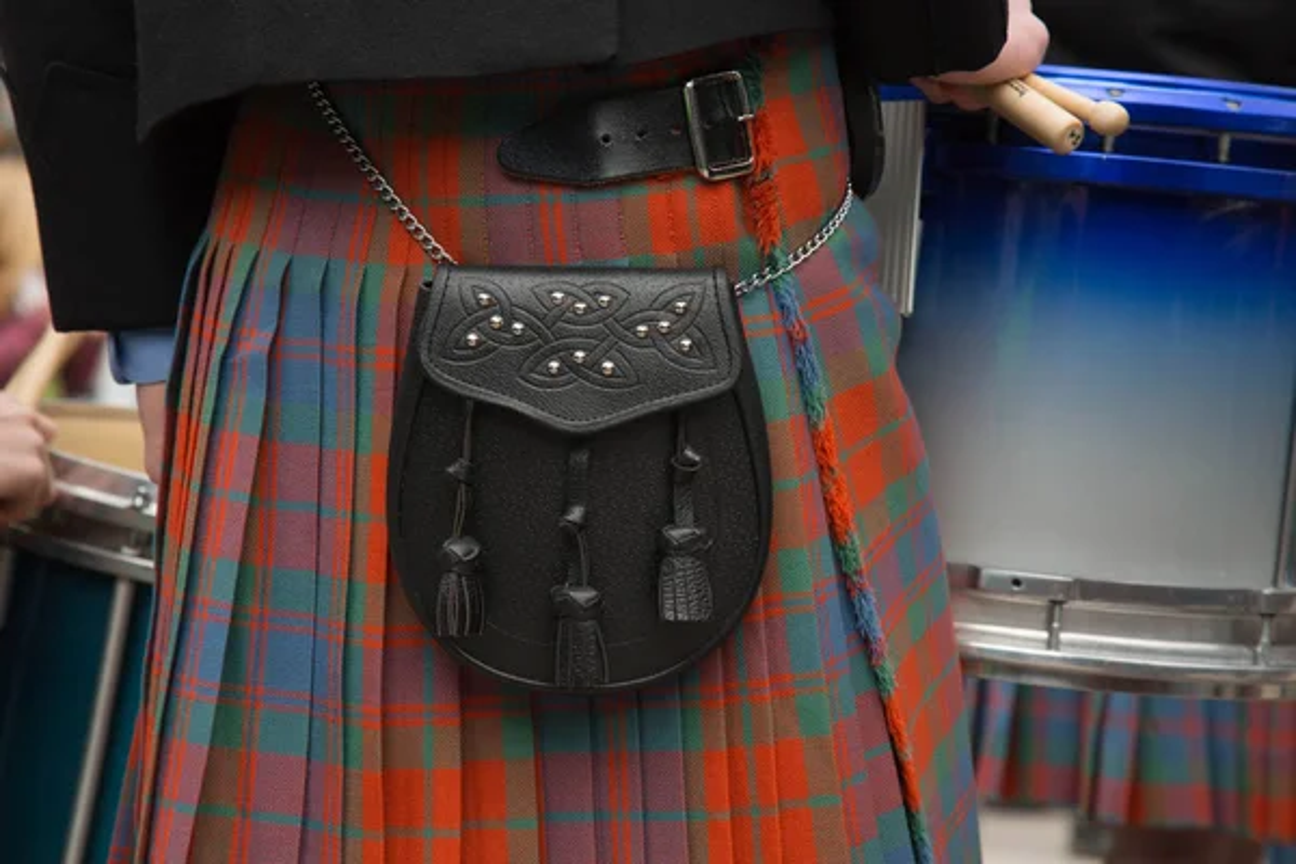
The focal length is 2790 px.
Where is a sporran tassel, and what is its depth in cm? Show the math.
Position in the image: (683, 545)
Edge pixels: (681, 415), (683, 623)
Size in pixels = sqrt((683 - 681)**2 + (623 - 415)**2) = 208 px
True size ~ 9.6 cm
Depth = focal length * true size / size in pixels = 2790 * 9.6 / 208 = 128.8 cm
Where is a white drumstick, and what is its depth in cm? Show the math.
Position in the image: (1085, 106)
Edge pixels: (1024, 78), (1128, 128)
Size in pixels = sqrt((1128 - 1024)**2 + (128 - 78)**2) = 115 px
True size ~ 6.1 cm
Depth = focal length * true size / size in pixels = 2790 * 6.1 / 115 = 148.0 cm
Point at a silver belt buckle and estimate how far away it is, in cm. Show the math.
Position in the image: (700, 130)
Edge pixels: (713, 74), (724, 178)
Size in pixels = sqrt((724 - 713)**2 + (178 - 74)**2) = 105 px
True size ~ 5.0 cm
Depth = focal length * true size / size in pixels = 2790 * 5.0 / 105 = 132.9 cm
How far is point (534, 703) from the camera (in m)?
1.331
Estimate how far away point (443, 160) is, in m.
1.311
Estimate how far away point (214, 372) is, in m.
1.343
